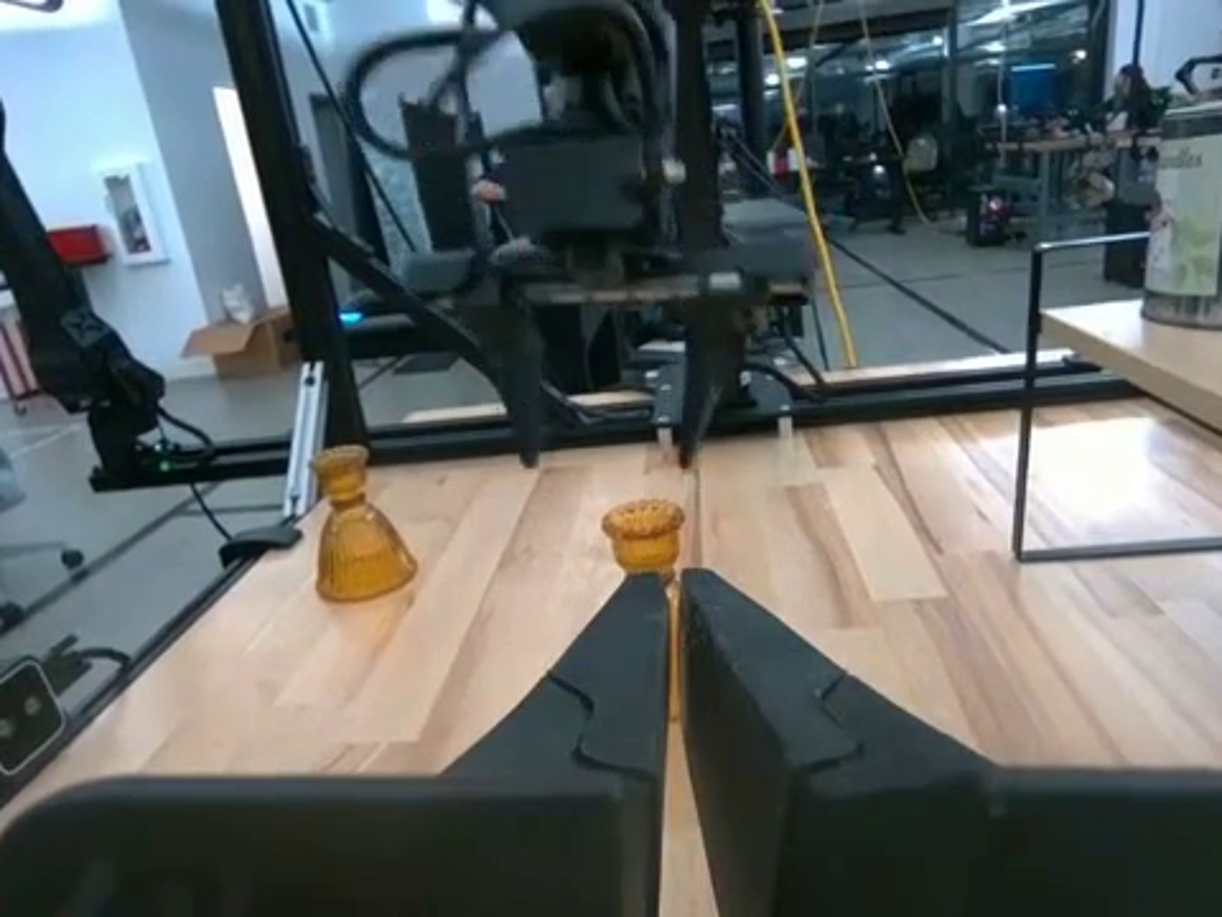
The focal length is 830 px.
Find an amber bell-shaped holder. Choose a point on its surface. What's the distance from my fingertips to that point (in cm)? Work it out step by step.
Where the fingertips would meet: at (675, 603), depth: about 10.9 cm
Amber bell-shaped holder: at (365, 561), depth: about 54.5 cm
Ahead = object depth - fingertip depth = 54.5 - 10.9 = 43.6 cm
Right of the fingertips: about -16.2 cm
Down from the fingertips: about 4.6 cm
Distance = sqrt(ahead^2 + right^2 + down^2) = sqrt(43.6^2 + (-16.2)^2 + 4.6^2) = 46.7 cm
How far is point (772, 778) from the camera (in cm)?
6.5
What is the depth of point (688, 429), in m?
0.362
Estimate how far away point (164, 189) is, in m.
4.966
